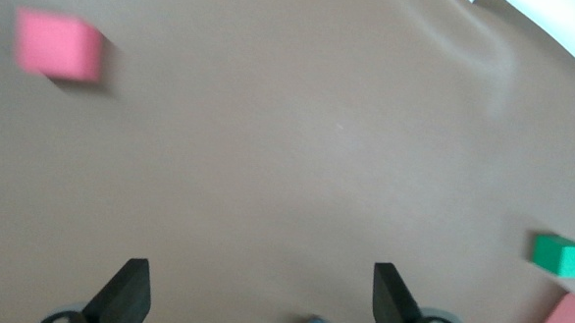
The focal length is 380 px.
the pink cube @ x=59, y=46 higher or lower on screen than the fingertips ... Higher.
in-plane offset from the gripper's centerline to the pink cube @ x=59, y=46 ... Left 9.1 inches / up 5.5 inches.
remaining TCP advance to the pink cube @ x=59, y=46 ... 9.8 inches.
